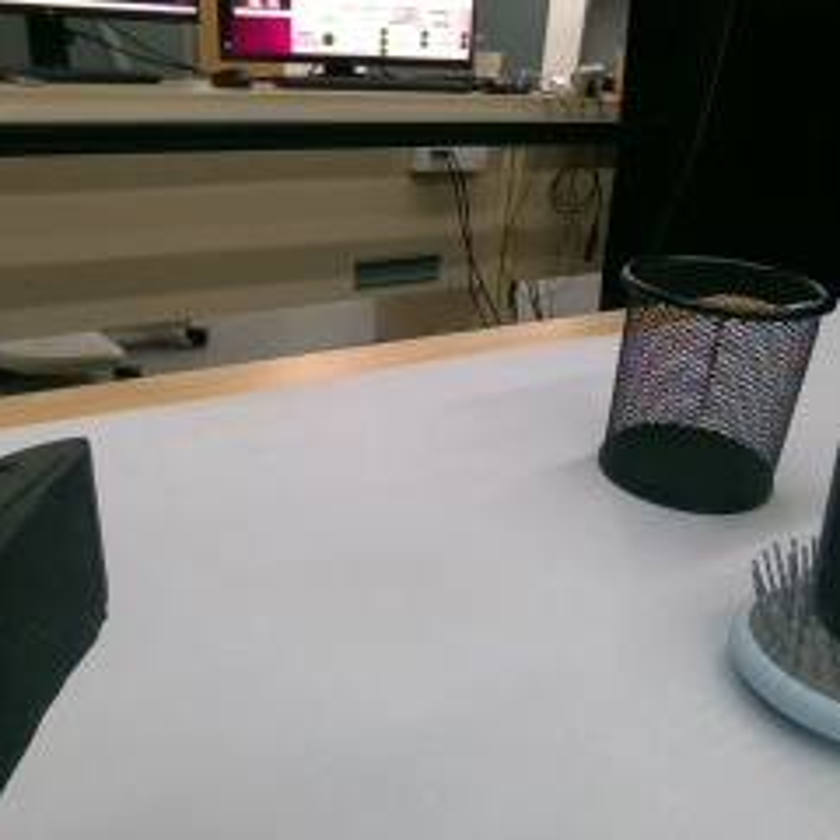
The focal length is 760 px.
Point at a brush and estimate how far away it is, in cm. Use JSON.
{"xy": [806, 659], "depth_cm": 23.8}
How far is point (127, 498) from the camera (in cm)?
34.2
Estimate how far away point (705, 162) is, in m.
1.45
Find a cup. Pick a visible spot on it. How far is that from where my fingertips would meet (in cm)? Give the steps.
Where the fingertips would meet: at (441, 470), depth ≈ 11.4 cm
Cup: at (715, 379), depth ≈ 31.9 cm
Ahead = object depth - fingertip depth = 31.9 - 11.4 = 20.5 cm
Right of the fingertips ≈ 13.3 cm
Down from the fingertips ≈ -2.4 cm
Straight-line distance = √(ahead² + right² + down²) = √(20.5² + 13.3² + (-2.4)²) = 24.6 cm
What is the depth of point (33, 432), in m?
0.40
